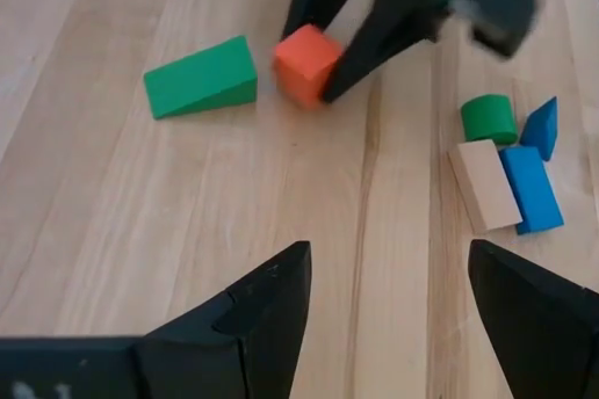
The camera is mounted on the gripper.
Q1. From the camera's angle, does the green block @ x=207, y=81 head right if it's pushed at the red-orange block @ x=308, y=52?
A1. yes

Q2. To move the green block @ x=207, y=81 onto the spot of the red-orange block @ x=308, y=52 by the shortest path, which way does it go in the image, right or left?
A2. right

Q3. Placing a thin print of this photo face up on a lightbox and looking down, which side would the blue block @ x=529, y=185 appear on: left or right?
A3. right

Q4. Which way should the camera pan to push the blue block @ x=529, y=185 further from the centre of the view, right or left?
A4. left

